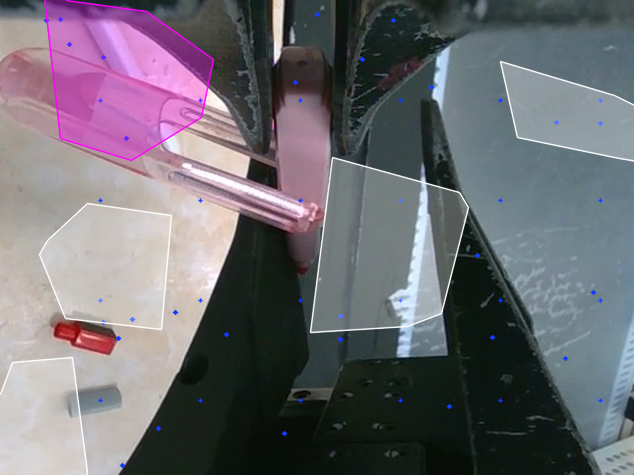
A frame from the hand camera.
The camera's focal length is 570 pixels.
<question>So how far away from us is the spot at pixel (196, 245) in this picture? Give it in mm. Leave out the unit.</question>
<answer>350</answer>
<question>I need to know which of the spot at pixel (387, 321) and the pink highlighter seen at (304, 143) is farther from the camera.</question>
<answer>spot at pixel (387, 321)</answer>
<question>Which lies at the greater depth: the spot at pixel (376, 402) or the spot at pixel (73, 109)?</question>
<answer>spot at pixel (376, 402)</answer>
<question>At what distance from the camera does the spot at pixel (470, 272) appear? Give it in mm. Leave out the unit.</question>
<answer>132</answer>
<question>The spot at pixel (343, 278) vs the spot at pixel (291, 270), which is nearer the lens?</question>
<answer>spot at pixel (291, 270)</answer>
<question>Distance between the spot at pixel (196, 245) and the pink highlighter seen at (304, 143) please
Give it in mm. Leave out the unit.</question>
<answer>232</answer>
